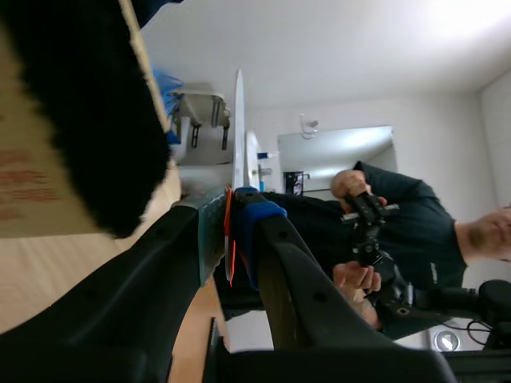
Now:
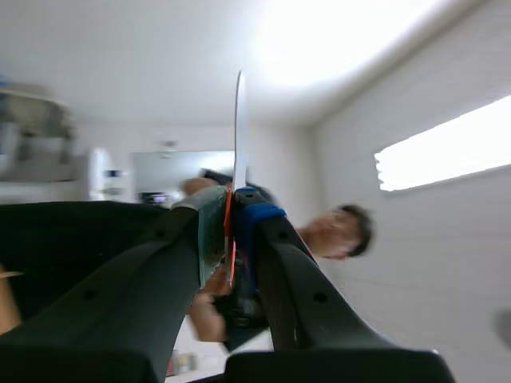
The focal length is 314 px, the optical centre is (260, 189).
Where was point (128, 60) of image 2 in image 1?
[276, 47]
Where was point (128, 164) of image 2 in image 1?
[276, 146]
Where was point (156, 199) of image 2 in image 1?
[299, 177]
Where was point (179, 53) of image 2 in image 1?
[325, 32]
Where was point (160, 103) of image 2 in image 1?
[304, 84]
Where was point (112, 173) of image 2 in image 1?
[263, 155]
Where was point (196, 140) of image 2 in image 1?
[340, 118]
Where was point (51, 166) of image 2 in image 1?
[214, 151]
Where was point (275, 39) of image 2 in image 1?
out of view
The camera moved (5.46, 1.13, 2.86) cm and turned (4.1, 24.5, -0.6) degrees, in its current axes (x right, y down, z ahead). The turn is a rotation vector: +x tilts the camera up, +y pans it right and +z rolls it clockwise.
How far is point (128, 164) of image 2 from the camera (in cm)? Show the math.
Same point in image 1: (276, 146)
Lens distortion: small
With the camera's turn undone = (276, 146) rotated by (-4.1, -24.5, 0.6) degrees = (137, 166)
Shift in x = 137 − 128 = 9 px, too small to triangulate
Depth by eye ≈ 223.3 cm
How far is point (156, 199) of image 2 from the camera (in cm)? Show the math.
Same point in image 1: (299, 177)
Lens distortion: small
With the camera's turn undone = (299, 177) rotated by (-4.1, -24.5, 0.6) degrees = (161, 199)
Shift in x = 161 − 156 = 5 px, too small to triangulate
Depth by eye ≈ 242.4 cm
